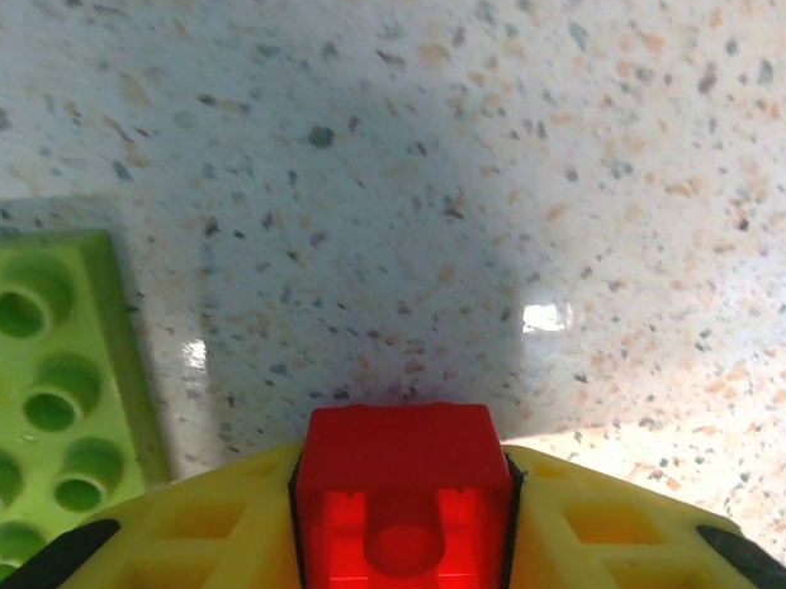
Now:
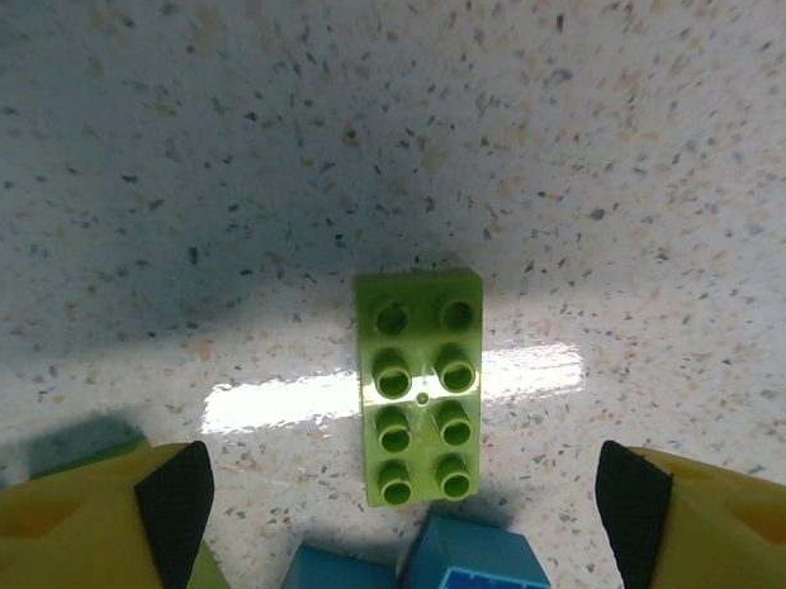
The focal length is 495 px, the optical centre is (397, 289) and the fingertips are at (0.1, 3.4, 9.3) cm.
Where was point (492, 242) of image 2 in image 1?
[134, 185]
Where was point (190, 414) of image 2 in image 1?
out of view
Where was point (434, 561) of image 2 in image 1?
out of view
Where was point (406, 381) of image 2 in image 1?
out of view
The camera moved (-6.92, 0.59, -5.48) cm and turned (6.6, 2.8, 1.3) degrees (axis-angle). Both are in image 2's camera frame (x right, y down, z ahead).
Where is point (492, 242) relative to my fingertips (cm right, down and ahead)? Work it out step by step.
In image 1: (134, 185)
Lens distortion: small
Without the rotation = (134, 185) rotated by (-6.6, -2.8, -1.3) degrees = (105, 248)
Shift in x = 105 - 492 = -387 px
Pixels from centre = 105 - 397 = -292 px
Depth = (focal length * move right - pixels from centre * move ahead) / shift = (495 * (-6.92) - (-292) * (-5.48)) / (-387) = (-3425.4 - 1600.16) / (-387) = -5025.56 / (-387) = 13.0 cm
Right of the camera = (x - centre x) * depth / focal length = (492 - 397) * 13.0 / 495 = 2.5 cm
Down from the camera = (y - centre y) * depth / focal length = (242 - 289) * 13.0 / 495 = -1.2 cm
From the fingertips = (right, down, depth) - fingertips = (2.5, -1.2, 13.0) - (0.1, 3.4, 9.3) = (2.4, -4.6, 3.7) cm
Between the fingers? no
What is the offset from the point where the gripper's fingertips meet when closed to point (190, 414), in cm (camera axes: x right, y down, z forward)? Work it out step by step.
In image 1: out of view, so can't triangulate
Estimated depth ~ 13.0 cm
Right of the camera = (x - centre x) * depth / focal length = (190 - 397) * 13.0 / 495 = -5.4 cm
Down from the camera = (y - centre y) * depth / focal length = (414 - 289) * 13.0 / 495 = 3.3 cm
From the fingertips = (right, down, depth) - fingertips = (-5.4, 3.3, 13.0) - (0.1, 3.4, 9.3) = (-5.5, -0.1, 3.7) cm
Between the fingers? no
